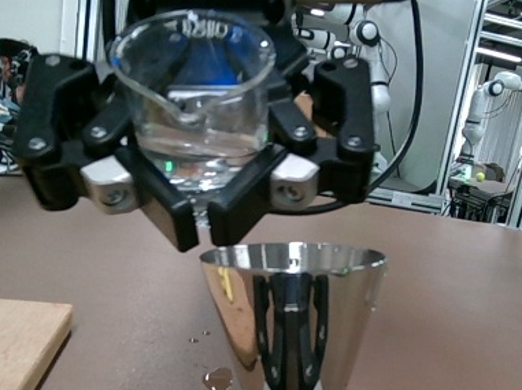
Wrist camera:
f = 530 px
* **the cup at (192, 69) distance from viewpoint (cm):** 18.6
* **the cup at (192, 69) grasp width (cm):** 5.1
